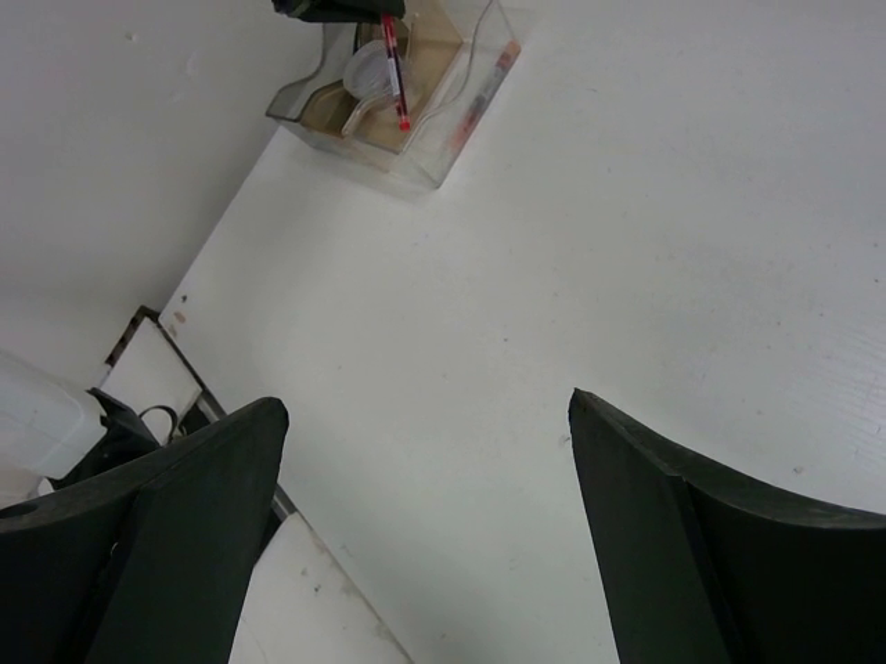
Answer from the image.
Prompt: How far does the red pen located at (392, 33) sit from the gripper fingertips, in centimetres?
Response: 41.7 cm

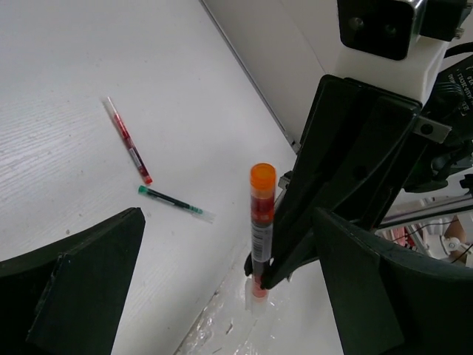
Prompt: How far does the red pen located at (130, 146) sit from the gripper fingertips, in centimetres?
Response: 32.4 cm

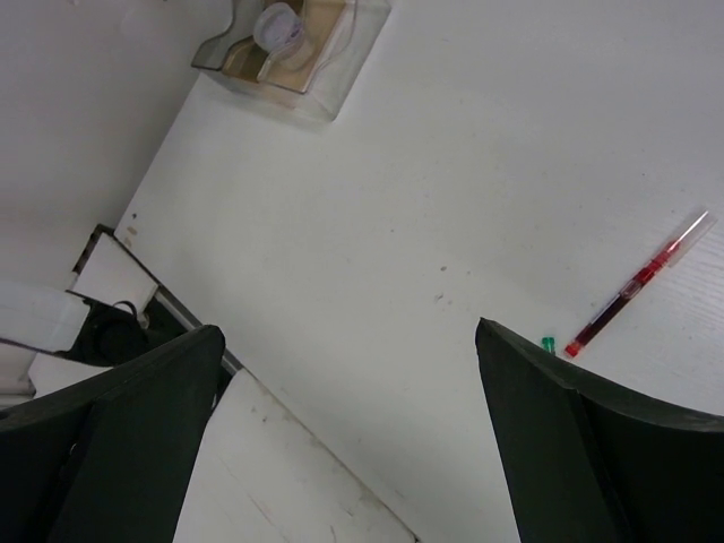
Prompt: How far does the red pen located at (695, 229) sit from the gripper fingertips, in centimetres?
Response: 30.9 cm

